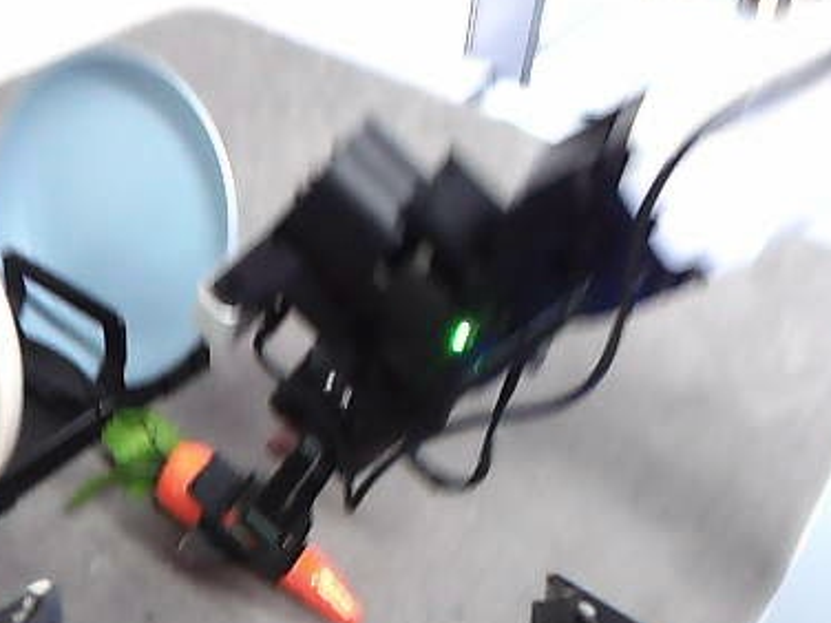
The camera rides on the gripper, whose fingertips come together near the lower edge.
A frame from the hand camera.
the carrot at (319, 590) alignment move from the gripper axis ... 1.0 cm to the right, then 20.9 cm down.
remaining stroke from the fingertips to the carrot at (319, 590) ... 35.8 cm.
